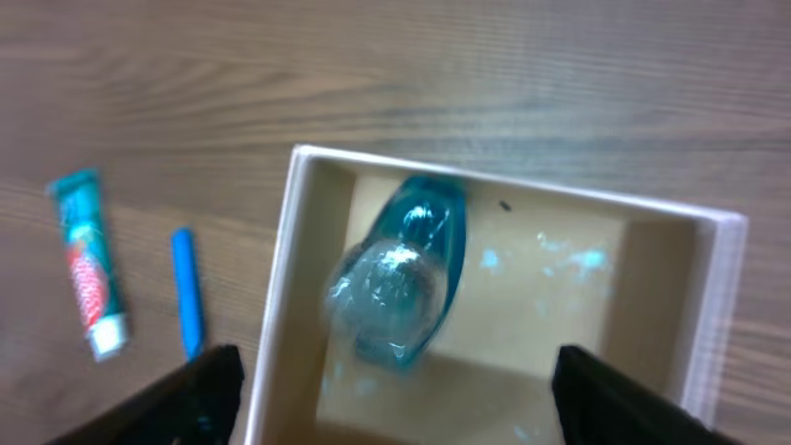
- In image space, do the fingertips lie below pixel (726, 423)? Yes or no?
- No.
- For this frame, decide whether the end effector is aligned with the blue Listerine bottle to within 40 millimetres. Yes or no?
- Yes.
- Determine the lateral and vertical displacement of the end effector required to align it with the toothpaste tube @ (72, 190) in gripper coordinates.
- Left by 259 millimetres; down by 40 millimetres.
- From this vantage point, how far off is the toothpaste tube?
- About 320 millimetres.
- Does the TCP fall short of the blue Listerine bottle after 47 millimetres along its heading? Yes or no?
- Yes.
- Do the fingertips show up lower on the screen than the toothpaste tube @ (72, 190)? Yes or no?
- Yes.
